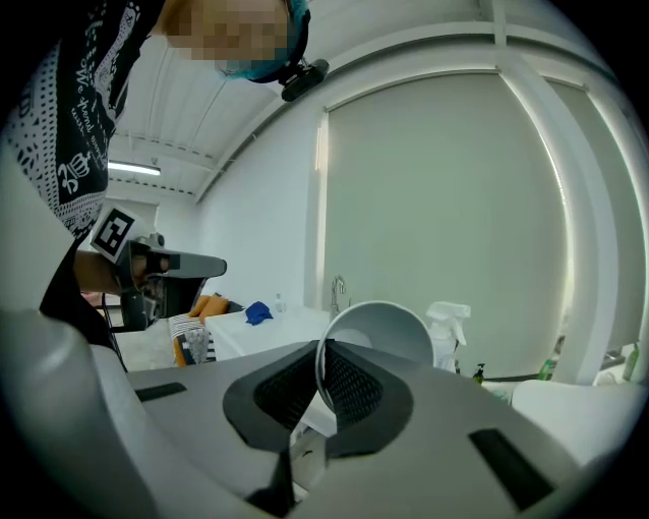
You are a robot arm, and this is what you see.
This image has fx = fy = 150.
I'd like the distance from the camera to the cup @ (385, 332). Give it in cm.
11.8cm.
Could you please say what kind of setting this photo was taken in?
It is a bright indoor room with white walls and a tap by large, covered windows.
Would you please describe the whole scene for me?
A wide fisheye view shows a gripper with dark, textured fingertips holding a round, pale, open-topped object. Behind it are a tap, a spray bottle and large windows with closed blinds, in a room with white walls. On the left, a person in a black and white patterned garment is holding a device with a square black and white marker on it.
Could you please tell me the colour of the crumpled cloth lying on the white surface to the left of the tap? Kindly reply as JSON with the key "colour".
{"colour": "blue"}
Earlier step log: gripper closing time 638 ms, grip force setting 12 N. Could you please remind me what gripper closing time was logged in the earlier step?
It was 638 ms.
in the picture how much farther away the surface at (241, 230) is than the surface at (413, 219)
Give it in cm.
74.6cm.
